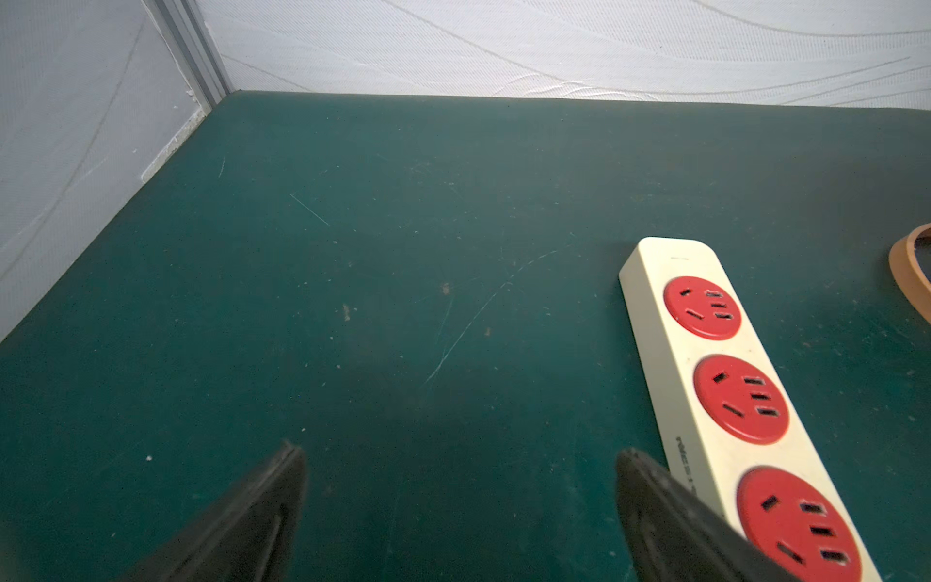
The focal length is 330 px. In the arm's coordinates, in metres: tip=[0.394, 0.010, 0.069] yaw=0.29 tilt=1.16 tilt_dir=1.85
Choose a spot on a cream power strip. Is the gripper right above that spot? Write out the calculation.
Cream power strip: at (675, 353)
Spot straight below the gripper: (458, 501)
Error right in the picture ≈ 0.103 m
Error up in the picture ≈ 0.053 m
Picture right, in the arm's axes = (cos(yaw), sin(yaw)) = (cos(0.29), sin(0.29)) = (0.958, 0.286)
Picture up, in the arm's axes = (-sin(yaw), cos(yaw)) = (-0.286, 0.958)
Move = error right × picture right + error up × picture up = 0.103 × (0.958, 0.286) + 0.053 × (-0.286, 0.958) = (0.084, 0.080) m
Target = tip + move = (0.394, 0.010) + (0.084, 0.080) = (0.478, 0.090) m
Length of the move = √(0.084² + 0.080²) = 0.116 m
Lined up (within 0.02 m)? 0.116 ≥ 0.02, so no
